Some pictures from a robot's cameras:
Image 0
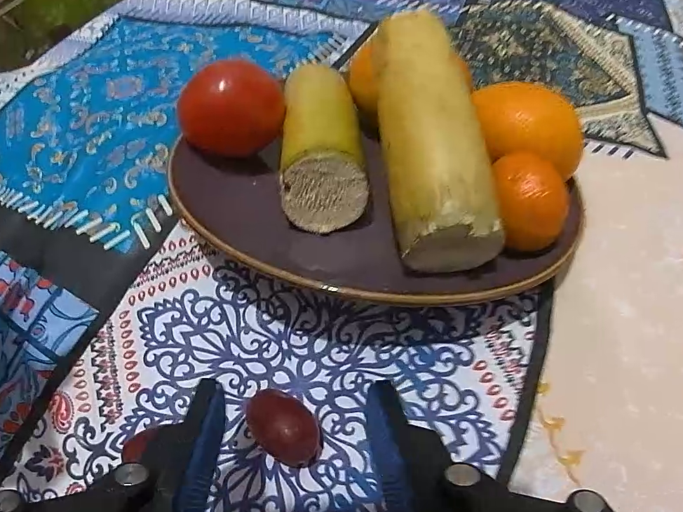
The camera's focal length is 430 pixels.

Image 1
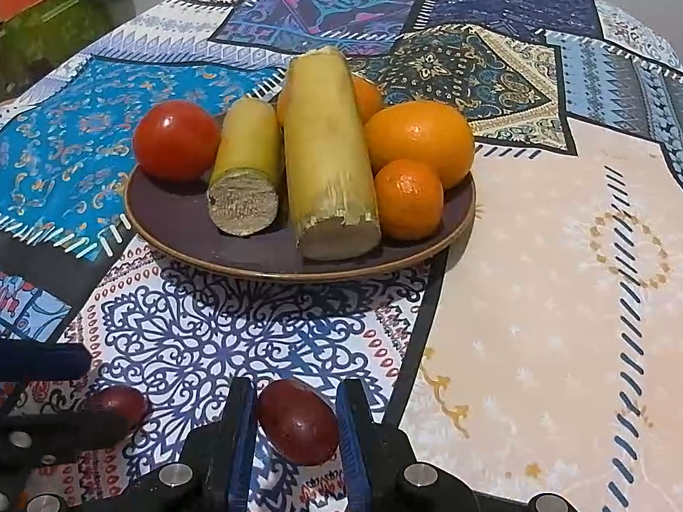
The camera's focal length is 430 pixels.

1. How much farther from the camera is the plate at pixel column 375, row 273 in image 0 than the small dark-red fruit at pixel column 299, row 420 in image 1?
1.4 inches.
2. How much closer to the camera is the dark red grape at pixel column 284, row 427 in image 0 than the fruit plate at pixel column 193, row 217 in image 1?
3.8 inches.
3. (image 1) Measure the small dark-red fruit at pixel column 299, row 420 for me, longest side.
1.1 inches.
